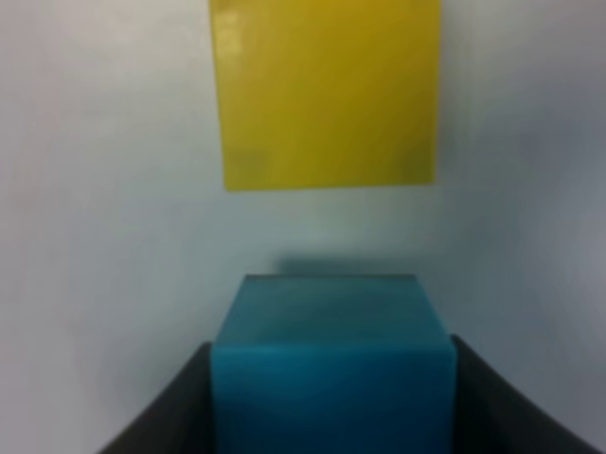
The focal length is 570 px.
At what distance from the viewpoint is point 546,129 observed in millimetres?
146

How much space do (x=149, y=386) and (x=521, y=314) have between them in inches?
4.12

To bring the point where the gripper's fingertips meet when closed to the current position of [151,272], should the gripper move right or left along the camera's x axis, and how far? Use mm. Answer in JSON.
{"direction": "left", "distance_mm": 45}

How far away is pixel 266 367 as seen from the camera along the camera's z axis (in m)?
0.107

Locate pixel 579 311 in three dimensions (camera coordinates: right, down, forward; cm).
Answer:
(7.6, 2.2, 15.8)

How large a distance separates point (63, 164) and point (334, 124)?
2.87 inches

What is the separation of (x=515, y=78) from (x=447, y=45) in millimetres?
19

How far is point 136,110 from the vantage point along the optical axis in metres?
0.143

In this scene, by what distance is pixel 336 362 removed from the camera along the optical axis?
107 mm

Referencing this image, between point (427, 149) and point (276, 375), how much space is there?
0.055 m

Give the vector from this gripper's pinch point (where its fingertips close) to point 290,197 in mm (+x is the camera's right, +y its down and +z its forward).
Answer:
(-7, -39, 27)

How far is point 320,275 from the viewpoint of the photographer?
155mm

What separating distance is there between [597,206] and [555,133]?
2.3cm

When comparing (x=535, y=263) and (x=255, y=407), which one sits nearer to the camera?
(x=255, y=407)

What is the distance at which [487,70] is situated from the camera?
0.143m

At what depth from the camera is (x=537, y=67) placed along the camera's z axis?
0.468 ft

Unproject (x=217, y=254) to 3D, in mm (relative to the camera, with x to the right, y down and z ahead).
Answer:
(-22, 6, 151)

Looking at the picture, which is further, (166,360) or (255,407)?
(166,360)

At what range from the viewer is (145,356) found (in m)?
0.157

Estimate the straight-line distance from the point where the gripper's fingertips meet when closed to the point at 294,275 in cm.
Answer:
4.0

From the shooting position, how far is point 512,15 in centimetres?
14.0

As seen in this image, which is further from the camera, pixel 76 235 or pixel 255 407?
pixel 76 235

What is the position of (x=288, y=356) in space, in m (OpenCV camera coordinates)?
(-0.002, 0.023, 0.107)

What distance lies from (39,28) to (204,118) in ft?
0.143
